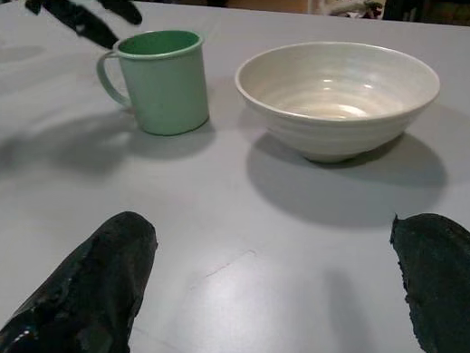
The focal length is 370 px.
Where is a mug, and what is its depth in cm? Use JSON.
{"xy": [162, 62], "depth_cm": 32.4}
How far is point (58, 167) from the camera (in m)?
0.340
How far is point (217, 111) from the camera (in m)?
0.398
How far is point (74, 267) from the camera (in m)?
0.068
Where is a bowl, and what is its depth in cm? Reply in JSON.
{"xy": [333, 100], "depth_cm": 35.1}
